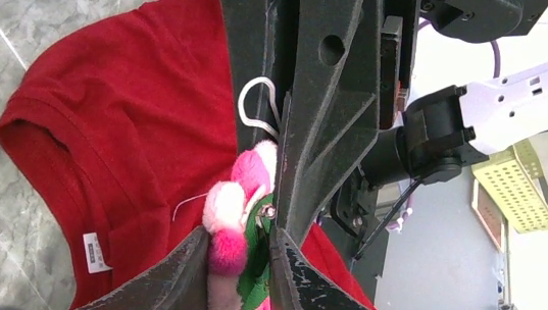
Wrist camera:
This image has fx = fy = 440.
1. Estimate depth: the shirt located at column 123, row 132. Give it in metres. Just the number.
0.306
2. How far into the scene is the spot at pixel column 42, row 244, counting from the camera? Give it in metres. Just the number.
0.259
3. Give me the direct distance from the shirt located at column 123, row 132 to the spot at pixel column 161, row 301. Give it in metres. Just the number.
0.244
4. Is the spot at pixel column 383, row 89 nearer the camera than the spot at pixel column 161, row 301, or is it the reverse?
spot at pixel column 161, row 301
5. Work out how far the spot at pixel column 4, row 79 is from the camera's viewpoint. Give it in metres. Just the number.
0.273
6. the spot at pixel column 208, row 24 further than 0.3 metres from cam
(Y/N)
Y
7. Tell me how far into the scene the spot at pixel column 185, row 21 sits, measured from the camera. Give it in metres. Just the number.
0.386
8. the camera and the spot at pixel column 448, row 145 less than 1 metre apart? (Y/N)
Y
